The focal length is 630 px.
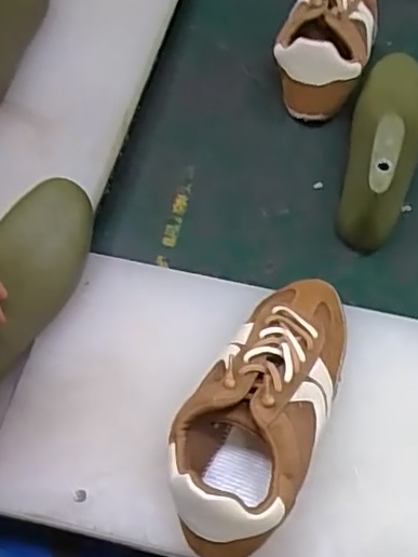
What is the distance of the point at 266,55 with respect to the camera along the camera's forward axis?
789mm

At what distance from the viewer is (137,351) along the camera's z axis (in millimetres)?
540

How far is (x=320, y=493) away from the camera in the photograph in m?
0.456

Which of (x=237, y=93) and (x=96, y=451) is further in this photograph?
(x=237, y=93)

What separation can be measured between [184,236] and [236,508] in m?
0.323

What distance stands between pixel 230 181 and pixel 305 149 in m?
0.106

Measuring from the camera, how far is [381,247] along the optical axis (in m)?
0.655

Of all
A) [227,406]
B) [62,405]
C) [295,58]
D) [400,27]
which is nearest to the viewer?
[227,406]

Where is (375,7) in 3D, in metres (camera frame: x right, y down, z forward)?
(0.205, -0.329, 0.823)

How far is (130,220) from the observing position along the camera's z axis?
672mm

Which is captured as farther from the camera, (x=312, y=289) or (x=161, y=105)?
(x=161, y=105)

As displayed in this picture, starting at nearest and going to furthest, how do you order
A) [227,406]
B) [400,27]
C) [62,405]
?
1. [227,406]
2. [62,405]
3. [400,27]

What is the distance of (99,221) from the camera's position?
0.676m

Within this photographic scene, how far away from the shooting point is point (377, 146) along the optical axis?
0.608 m

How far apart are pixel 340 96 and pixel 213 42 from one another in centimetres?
18.7

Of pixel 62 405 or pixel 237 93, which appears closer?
pixel 62 405

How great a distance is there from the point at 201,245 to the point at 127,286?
10.3cm

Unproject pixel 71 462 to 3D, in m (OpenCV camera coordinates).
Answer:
(-0.107, 0.144, 0.484)

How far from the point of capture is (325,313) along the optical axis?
0.521m

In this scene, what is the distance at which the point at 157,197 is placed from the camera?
26.96 inches

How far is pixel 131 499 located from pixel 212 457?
0.232 ft

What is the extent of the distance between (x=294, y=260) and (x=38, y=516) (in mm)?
344

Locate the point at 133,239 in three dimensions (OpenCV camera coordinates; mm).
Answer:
(-77, -38, 661)
